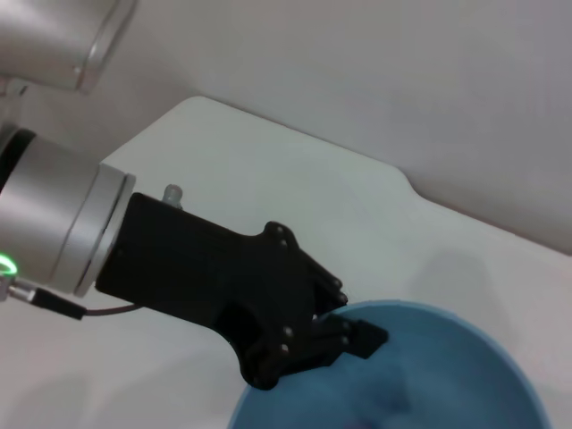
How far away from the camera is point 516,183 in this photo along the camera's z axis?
447mm

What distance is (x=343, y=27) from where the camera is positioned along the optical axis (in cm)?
45.5

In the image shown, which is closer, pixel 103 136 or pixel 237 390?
pixel 237 390

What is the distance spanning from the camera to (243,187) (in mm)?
605

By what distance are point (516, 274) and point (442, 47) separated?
0.189 meters

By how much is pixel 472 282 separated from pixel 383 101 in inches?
6.96

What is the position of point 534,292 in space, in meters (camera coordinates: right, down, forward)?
(0.189, 0.060, 0.425)

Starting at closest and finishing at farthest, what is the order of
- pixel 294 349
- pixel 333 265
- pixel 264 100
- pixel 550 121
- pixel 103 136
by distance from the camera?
pixel 294 349, pixel 550 121, pixel 333 265, pixel 264 100, pixel 103 136

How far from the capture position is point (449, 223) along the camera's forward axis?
49.2 centimetres

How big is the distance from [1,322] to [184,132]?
1.024ft

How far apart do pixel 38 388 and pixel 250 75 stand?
38.5cm

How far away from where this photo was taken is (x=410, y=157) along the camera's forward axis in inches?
20.58

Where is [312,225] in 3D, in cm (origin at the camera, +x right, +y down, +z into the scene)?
(2.0, 1.0, 53.4)

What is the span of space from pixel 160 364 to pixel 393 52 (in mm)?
329

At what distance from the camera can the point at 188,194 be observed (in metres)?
0.625

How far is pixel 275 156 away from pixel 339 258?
0.594ft

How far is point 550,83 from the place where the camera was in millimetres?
357

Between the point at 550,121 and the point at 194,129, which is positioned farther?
the point at 194,129

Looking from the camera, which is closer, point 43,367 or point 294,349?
point 294,349

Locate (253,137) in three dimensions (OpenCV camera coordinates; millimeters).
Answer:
(-48, -97, 667)

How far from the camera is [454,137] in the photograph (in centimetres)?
45.9

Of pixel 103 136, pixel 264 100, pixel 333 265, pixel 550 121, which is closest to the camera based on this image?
pixel 550 121

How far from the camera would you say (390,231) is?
19.83 inches
